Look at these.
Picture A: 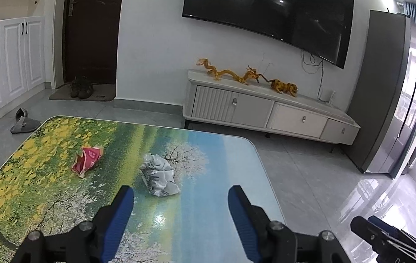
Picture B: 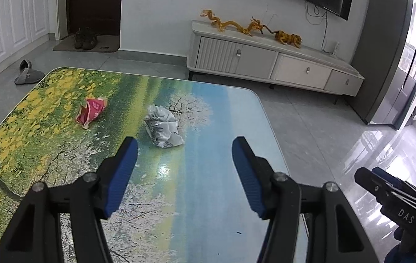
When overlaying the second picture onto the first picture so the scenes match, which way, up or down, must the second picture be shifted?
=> down
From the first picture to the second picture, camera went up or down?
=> down
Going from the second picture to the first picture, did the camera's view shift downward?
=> no
